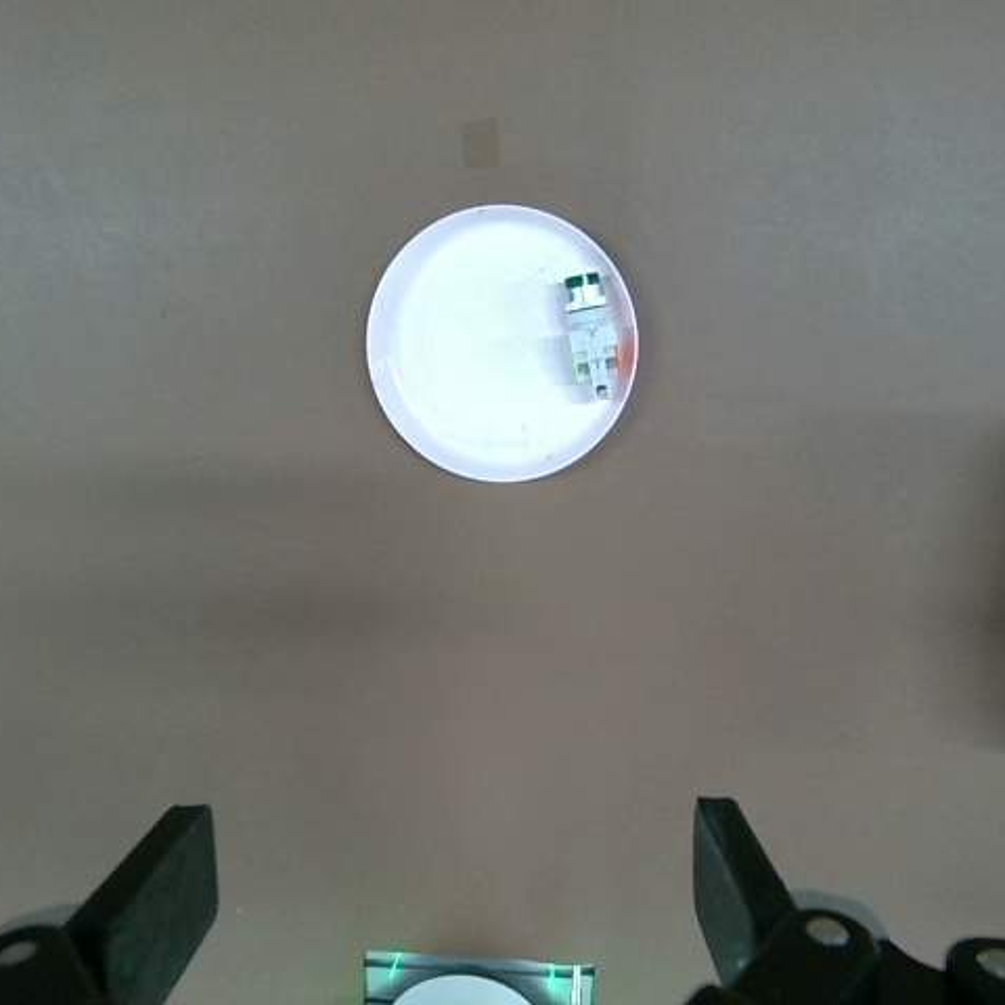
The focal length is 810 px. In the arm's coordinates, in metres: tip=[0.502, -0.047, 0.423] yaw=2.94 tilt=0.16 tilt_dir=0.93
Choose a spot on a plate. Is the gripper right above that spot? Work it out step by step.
Plate: at (478, 388)
Where the gripper would land: (537, 457)
Error right in the image ≈ -0.042 m
Error up in the image ≈ 0.050 m
Image right, in the arm's axes = (cos(yaw), sin(yaw)) = (cos(2.94), sin(2.94)) = (-0.980, 0.200)
Image up, in the arm's axes = (-sin(yaw), cos(yaw)) = (-0.200, -0.980)
Move = error right * image right + error up * image up = -0.042 * (-0.980, 0.200) + 0.050 * (-0.200, -0.980) = (0.031, -0.057) m
Target = tip + move = (0.502, -0.047) + (0.031, -0.057) = (0.533, -0.104) m
Length of the move = sqrt(0.031^2 + (-0.057)^2) = 0.065 m
Lined up (within 0.02 m)? 0.065 >= 0.02, so no
